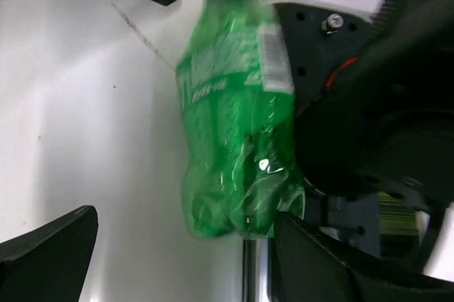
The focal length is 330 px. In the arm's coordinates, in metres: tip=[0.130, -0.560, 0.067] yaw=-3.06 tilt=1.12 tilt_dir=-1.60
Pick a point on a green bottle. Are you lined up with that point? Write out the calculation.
Green bottle: pixel (242, 177)
Spot straight below the gripper: (170, 225)
Error right in the image: about 0.020 m
Error up in the image: about 0.015 m
Image right, in the arm's axes = (cos(yaw), sin(yaw)) = (cos(-3.06), sin(-3.06)) = (-0.997, -0.082)
Image up, in the arm's axes = (-sin(yaw), cos(yaw)) = (0.082, -0.997)
Move = error right * image right + error up * image up = 0.020 * (-0.997, -0.082) + 0.015 * (0.082, -0.997) = (-0.019, -0.017) m
Target = tip + move = (0.130, -0.560) + (-0.019, -0.017) = (0.111, -0.577) m
Distance to move = sqrt((-0.019)^2 + (-0.017)^2) = 0.025 m
Lined up (within 0.02 m)? 0.025 >= 0.02, so no
